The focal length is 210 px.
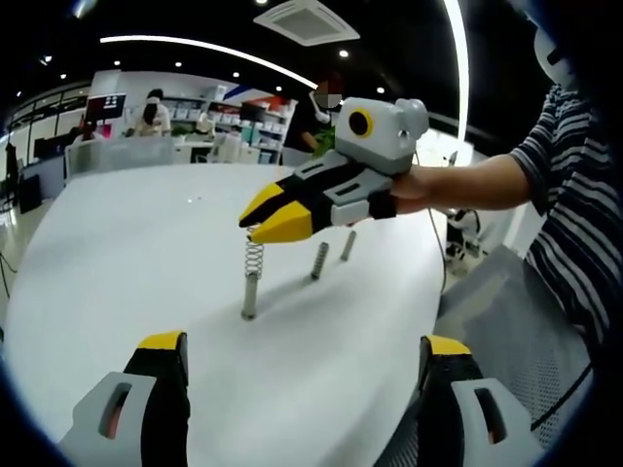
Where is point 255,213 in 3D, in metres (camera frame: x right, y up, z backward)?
(-0.045, 0.024, -0.171)

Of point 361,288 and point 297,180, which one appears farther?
point 361,288

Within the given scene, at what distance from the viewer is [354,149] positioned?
0.611ft

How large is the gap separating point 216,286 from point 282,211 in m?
0.147

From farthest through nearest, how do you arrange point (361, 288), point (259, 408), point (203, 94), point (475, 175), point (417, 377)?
point (203, 94) > point (361, 288) > point (475, 175) > point (417, 377) > point (259, 408)

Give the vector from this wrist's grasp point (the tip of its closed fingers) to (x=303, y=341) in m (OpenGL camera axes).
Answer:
(-0.009, -0.047, -0.084)

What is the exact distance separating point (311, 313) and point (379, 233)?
0.409 meters

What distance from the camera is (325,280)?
310 mm

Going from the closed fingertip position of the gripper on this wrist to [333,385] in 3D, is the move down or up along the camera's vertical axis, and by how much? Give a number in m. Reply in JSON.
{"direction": "down", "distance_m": 0.075}

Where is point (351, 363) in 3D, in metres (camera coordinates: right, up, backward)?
(0.045, -0.127, -0.184)

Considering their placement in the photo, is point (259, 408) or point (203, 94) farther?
point (203, 94)

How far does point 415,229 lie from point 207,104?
5178mm

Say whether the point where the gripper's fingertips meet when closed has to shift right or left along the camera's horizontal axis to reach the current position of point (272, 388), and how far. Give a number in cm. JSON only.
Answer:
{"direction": "left", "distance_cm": 3.5}

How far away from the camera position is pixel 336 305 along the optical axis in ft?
0.862

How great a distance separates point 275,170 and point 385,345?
1.157 meters

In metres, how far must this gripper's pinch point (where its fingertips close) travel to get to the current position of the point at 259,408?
0.087

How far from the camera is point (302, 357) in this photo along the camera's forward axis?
7.08 inches

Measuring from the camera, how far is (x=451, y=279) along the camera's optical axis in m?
2.189

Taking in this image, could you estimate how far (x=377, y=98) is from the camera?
3.948m

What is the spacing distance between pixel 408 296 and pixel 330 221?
9.44 inches

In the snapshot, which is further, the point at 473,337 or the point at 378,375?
the point at 473,337

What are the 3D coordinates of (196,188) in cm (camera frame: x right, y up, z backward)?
(-36.2, 17.1, -58.0)

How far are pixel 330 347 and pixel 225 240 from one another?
25.0cm

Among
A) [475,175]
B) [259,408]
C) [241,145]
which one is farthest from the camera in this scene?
[241,145]

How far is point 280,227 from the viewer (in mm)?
155

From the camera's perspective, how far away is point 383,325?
0.243 metres

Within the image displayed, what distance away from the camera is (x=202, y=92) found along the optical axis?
11.334 feet
